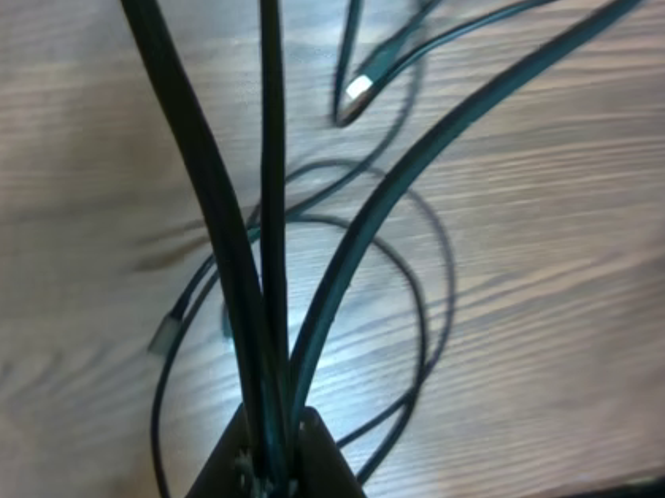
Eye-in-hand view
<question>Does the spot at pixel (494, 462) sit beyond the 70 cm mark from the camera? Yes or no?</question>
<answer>no</answer>
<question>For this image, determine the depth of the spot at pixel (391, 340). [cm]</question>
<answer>approximately 34.5 cm</answer>
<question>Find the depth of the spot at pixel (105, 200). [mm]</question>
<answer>approximately 280 mm</answer>
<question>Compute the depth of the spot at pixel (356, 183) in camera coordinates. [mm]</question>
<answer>approximately 304 mm</answer>
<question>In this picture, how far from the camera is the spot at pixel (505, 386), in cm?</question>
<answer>approximately 37.6 cm</answer>
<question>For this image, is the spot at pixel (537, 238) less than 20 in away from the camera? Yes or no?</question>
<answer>yes</answer>
